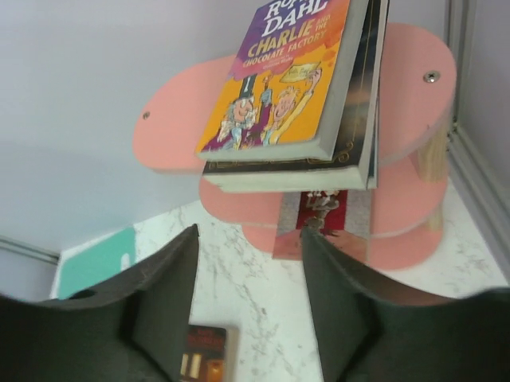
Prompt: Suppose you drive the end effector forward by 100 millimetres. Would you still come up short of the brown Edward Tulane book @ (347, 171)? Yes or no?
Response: no

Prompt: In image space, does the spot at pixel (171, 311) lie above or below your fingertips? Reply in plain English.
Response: The spot at pixel (171, 311) appears below the fingertips in the image.

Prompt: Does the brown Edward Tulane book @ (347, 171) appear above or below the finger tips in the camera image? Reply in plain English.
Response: The brown Edward Tulane book @ (347, 171) appears above the finger tips in the camera image.

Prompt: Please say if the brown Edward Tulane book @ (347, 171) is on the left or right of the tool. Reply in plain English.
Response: From what I can see, right.

